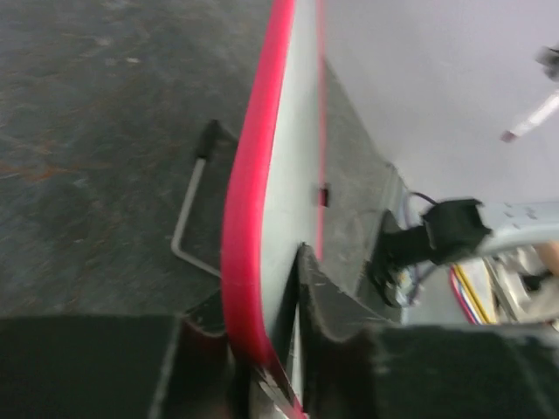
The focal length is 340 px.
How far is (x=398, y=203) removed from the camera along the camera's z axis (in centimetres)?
74.2

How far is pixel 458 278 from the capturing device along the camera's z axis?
2.868ft

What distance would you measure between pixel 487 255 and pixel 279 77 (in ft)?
1.728

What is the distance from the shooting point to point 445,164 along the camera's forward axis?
0.780 meters

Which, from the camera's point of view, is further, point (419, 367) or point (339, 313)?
point (339, 313)

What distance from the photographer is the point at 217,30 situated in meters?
0.410

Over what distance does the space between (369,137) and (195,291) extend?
59.3cm

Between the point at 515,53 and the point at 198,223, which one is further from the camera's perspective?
the point at 515,53

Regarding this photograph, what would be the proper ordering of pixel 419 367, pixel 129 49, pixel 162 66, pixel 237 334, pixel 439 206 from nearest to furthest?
1. pixel 419 367
2. pixel 237 334
3. pixel 129 49
4. pixel 162 66
5. pixel 439 206

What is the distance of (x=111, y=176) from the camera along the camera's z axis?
23.5 cm

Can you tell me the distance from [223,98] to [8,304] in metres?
0.272

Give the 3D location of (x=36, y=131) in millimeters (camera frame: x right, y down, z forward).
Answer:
(-152, -48, 207)

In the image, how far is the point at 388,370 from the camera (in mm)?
30

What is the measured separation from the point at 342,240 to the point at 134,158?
0.304 m

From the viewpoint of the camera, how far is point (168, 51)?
12.89 inches

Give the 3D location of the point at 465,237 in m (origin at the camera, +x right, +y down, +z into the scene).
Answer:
(0.245, 0.037, 0.460)

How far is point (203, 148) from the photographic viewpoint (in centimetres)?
31.9

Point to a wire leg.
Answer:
(182, 217)
